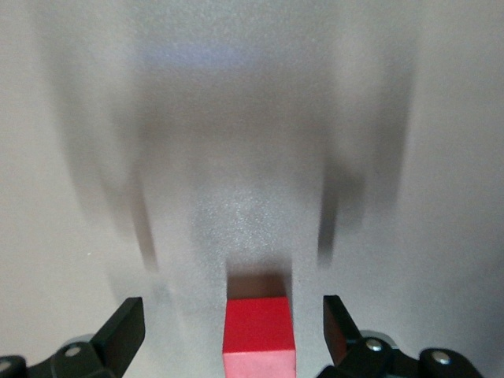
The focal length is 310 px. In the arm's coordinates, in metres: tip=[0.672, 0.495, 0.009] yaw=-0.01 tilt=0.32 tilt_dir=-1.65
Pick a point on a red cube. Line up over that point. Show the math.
Red cube: pixel (258, 331)
Going straight down, the gripper lands at: (233, 301)
Offset right in the picture ~ 0.014 m
Offset up in the picture ~ -0.004 m
Picture right, in the arm's axes = (cos(yaw), sin(yaw)) = (cos(-0.01), sin(-0.01)) = (1.000, -0.010)
Picture up, in the arm's axes = (-sin(yaw), cos(yaw)) = (0.010, 1.000)
Move = offset right * picture right + offset up * picture up = 0.014 * (1.000, -0.010) + (-0.004) * (0.010, 1.000) = (0.014, -0.004) m
New position = tip + move = (0.672, 0.495) + (0.014, -0.004) = (0.686, 0.491) m
Length of the move = sqrt(0.014**2 + (-0.004)**2) = 0.015 m
Already lined up (within 0.02 m)? 0.015 < 0.02, so yes
